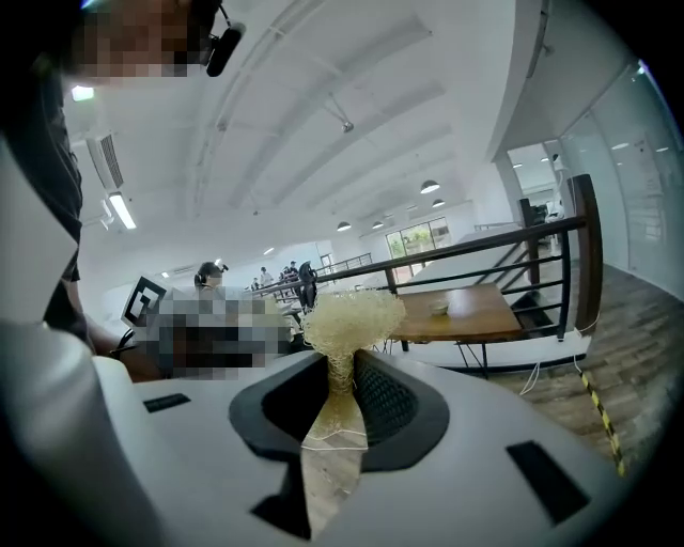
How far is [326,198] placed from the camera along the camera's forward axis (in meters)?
5.440

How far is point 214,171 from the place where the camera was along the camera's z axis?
8.287 feet

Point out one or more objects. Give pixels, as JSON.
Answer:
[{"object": "pale yellow mesh scrubber", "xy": [350, 317]}]

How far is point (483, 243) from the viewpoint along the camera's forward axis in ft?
2.882

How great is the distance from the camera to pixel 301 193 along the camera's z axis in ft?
15.924

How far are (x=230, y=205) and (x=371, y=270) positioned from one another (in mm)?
4720

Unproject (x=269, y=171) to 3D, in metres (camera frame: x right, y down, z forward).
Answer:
(-1.776, -2.495, 3.412)

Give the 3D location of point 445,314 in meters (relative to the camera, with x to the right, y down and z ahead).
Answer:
(0.537, 0.222, 0.733)

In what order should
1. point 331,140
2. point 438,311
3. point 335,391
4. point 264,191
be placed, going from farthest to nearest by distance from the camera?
1. point 264,191
2. point 331,140
3. point 438,311
4. point 335,391

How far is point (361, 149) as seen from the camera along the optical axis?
345.7 cm

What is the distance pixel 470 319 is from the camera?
1.959ft

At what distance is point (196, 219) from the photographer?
360.0 cm

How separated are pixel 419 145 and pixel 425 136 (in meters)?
0.378

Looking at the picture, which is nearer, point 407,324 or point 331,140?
point 407,324

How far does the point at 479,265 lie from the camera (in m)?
1.954

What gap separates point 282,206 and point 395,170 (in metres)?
3.919

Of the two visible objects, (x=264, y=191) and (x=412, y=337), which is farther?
(x=264, y=191)

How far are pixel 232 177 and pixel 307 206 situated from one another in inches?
107.50
